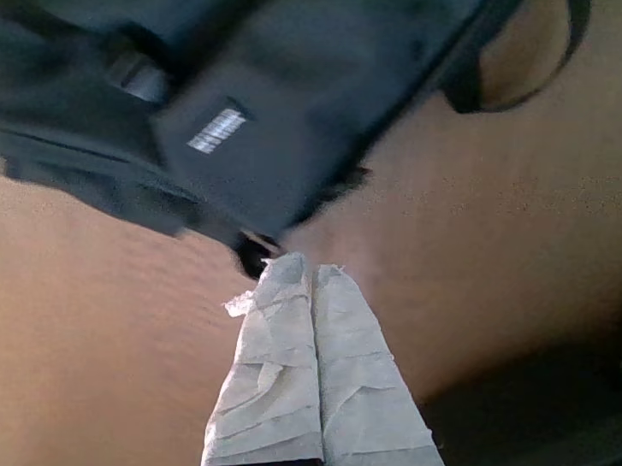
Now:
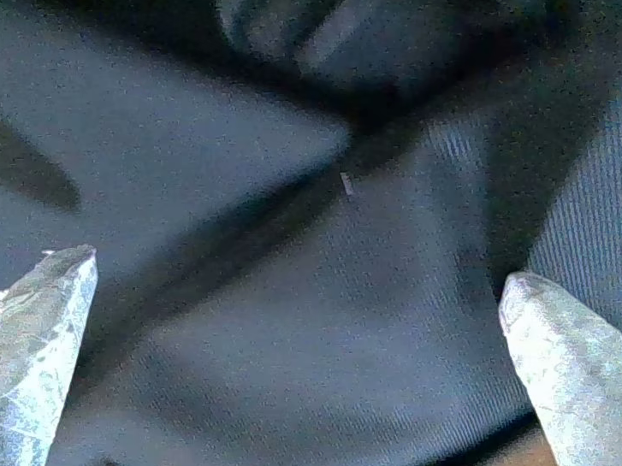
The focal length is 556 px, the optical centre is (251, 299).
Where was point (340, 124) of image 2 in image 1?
out of view
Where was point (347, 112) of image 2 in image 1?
out of view
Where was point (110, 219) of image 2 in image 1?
out of view
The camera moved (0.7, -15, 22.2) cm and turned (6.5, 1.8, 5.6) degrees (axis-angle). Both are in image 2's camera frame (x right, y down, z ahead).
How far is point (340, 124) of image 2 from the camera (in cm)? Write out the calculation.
Same point in image 1: out of view, so can't triangulate
Depth: about 14.4 cm
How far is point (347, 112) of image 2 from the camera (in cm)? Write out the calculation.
Same point in image 1: out of view, so can't triangulate
Depth: about 14.4 cm
